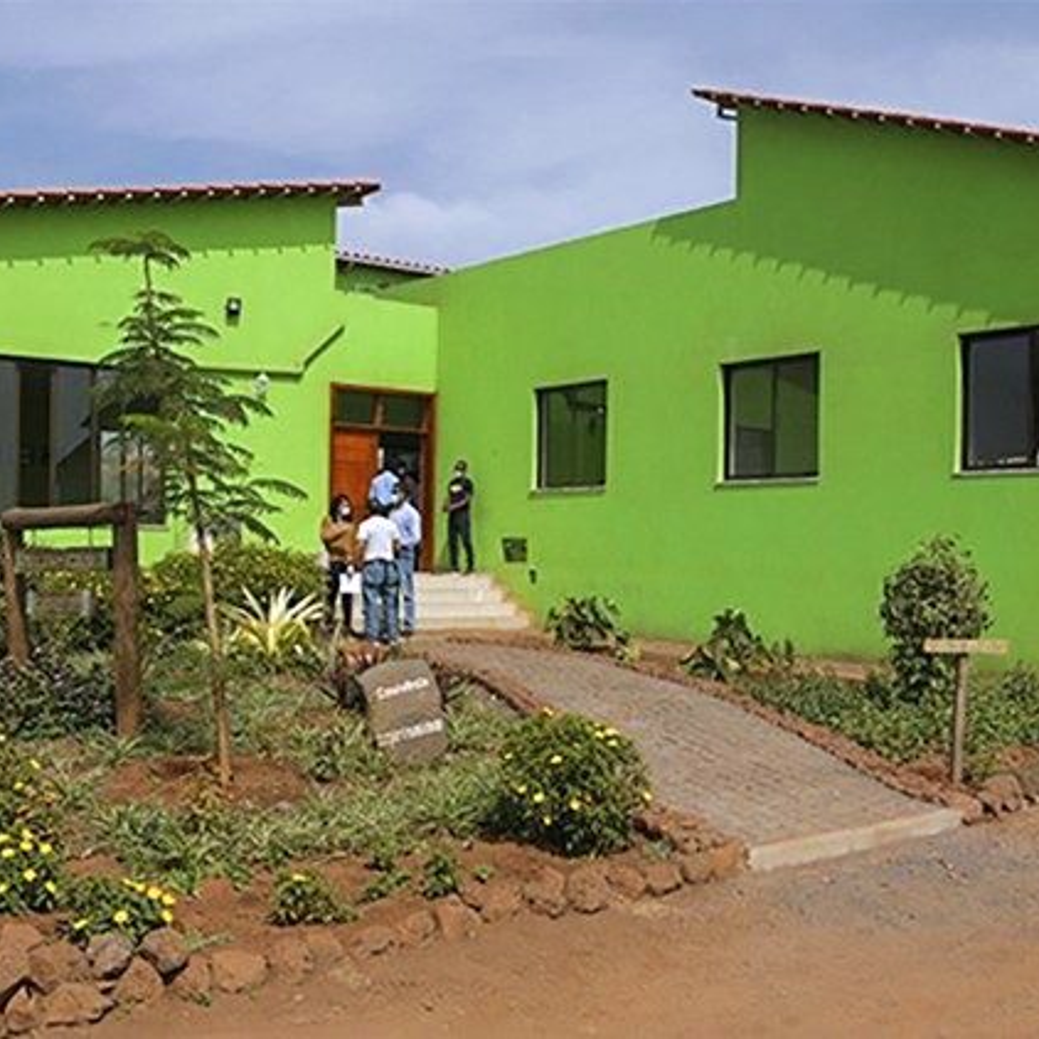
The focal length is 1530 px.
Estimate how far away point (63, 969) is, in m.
6.051
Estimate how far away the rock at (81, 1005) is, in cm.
593.8
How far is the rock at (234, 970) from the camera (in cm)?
629.7
